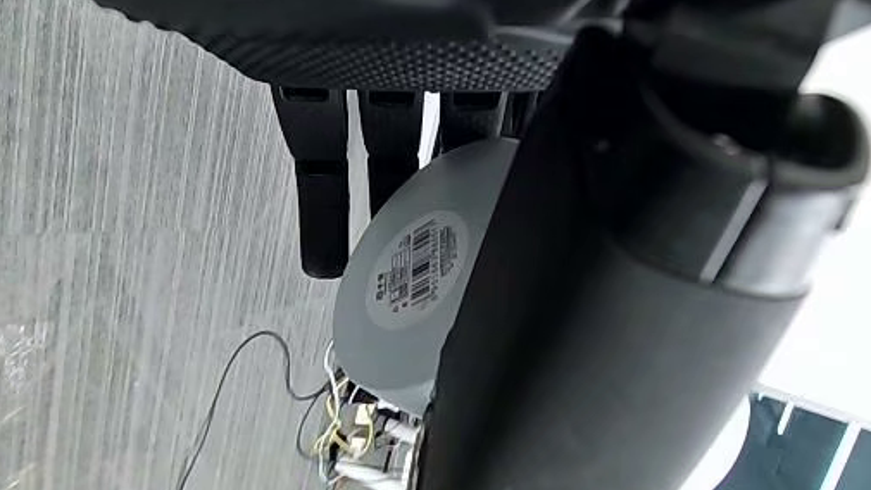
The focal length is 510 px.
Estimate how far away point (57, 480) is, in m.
0.85
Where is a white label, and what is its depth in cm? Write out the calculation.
Position in the image: (418, 270)
Edge pixels: (373, 318), (462, 221)
Span in pixels = √((462 - 373)² + (318 - 221)²) = 132 px
True span ≈ 2.9 cm
Distance from the camera = focal length · true span / span in pixels = 510 · 2.9 / 132 = 11.2 cm
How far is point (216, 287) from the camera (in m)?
1.05
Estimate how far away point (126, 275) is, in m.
0.86
